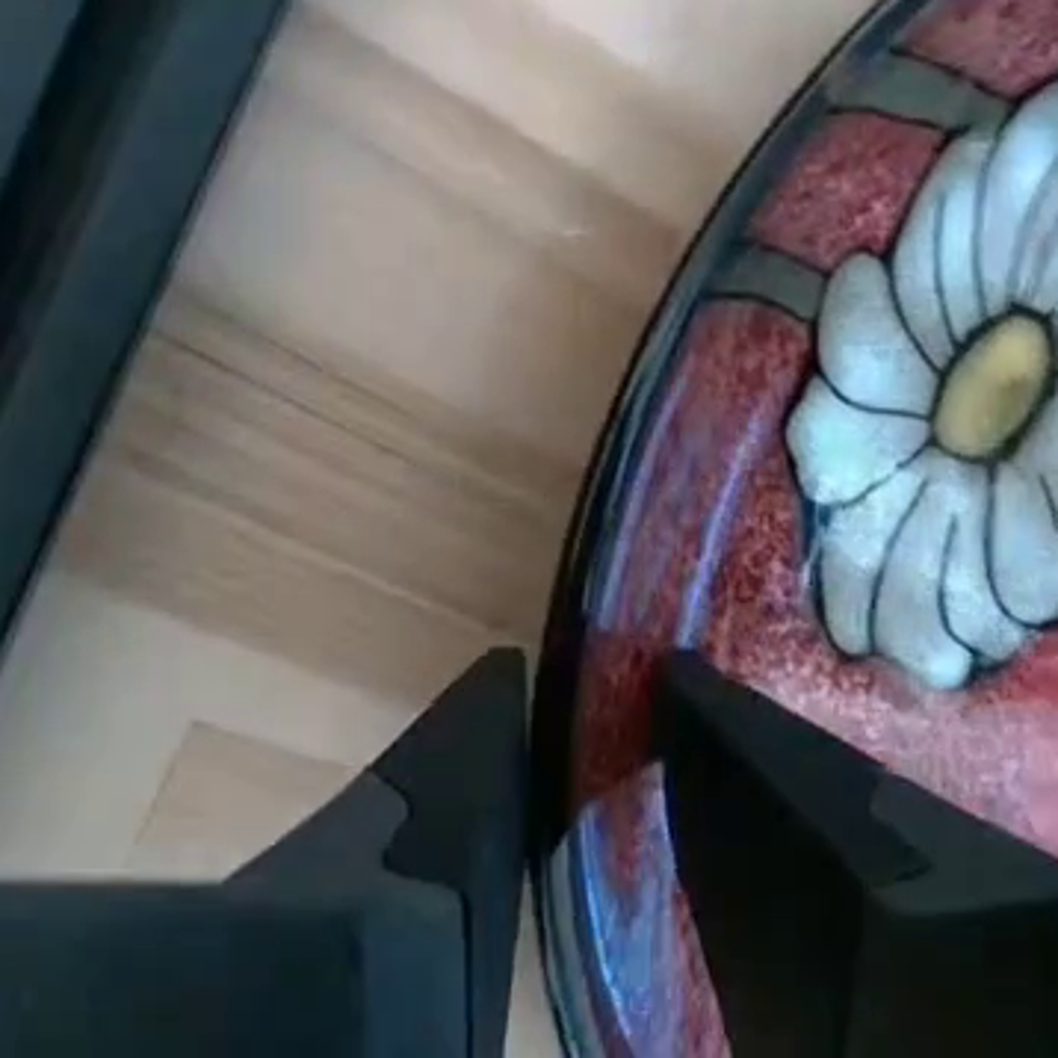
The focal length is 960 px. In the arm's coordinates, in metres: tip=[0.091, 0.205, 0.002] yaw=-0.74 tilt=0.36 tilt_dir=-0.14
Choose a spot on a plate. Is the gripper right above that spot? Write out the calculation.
Plate: pixel (1021, 492)
Where the gripper would land: (608, 703)
Error right in the image: about 0.060 m
Error up in the image: about 0.022 m
Image right, in the arm's axes = (cos(yaw), sin(yaw)) = (cos(-0.74), sin(-0.74)) = (0.738, -0.674)
Image up, in the arm's axes = (-sin(yaw), cos(yaw)) = (0.674, 0.738)
Move = error right * image right + error up * image up = 0.060 * (0.738, -0.674) + 0.022 * (0.674, 0.738) = (0.059, -0.024) m
Goal = tip + move = (0.091, 0.205) + (0.059, -0.024) = (0.150, 0.181) m
Distance to move = sqrt(0.059^2 + (-0.024)^2) = 0.064 m
Lined up (within 0.02 m)? 0.064 >= 0.02, so no
